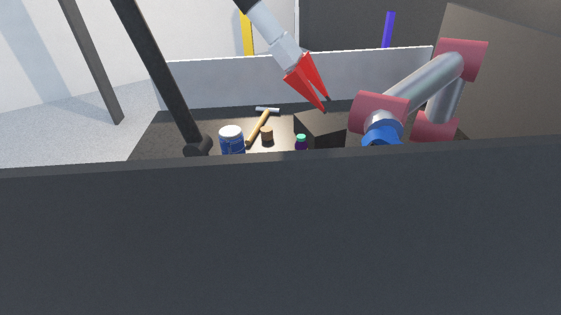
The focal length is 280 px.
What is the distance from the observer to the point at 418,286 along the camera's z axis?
537mm

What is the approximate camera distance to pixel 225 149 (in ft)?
3.057

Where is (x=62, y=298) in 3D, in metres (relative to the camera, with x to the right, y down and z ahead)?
(-0.389, 0.252, 0.504)

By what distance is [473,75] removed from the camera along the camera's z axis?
0.720m

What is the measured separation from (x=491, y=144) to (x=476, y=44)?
1.647 feet

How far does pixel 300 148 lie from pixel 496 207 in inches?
23.08

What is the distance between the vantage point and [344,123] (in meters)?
1.193

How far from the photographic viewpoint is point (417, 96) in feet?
2.131

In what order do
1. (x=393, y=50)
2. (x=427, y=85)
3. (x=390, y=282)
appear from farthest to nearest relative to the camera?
1. (x=393, y=50)
2. (x=427, y=85)
3. (x=390, y=282)

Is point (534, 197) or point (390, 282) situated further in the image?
point (390, 282)

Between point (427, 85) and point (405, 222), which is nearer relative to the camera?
point (405, 222)

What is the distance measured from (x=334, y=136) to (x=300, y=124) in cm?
14.4

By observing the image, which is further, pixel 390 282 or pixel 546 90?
pixel 546 90

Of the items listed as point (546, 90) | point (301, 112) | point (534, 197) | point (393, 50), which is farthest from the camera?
point (393, 50)

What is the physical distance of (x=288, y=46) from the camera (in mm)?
562

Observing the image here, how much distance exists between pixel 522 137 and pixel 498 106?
706 mm

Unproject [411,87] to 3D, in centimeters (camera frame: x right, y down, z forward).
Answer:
(30.1, -16.2, 65.1)

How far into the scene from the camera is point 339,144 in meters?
1.029

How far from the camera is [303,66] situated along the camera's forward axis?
0.618m

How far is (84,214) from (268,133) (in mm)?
767

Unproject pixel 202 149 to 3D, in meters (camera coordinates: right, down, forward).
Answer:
(-0.211, -0.023, 0.765)

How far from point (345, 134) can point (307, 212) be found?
66.3cm

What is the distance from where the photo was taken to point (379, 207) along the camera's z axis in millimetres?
398
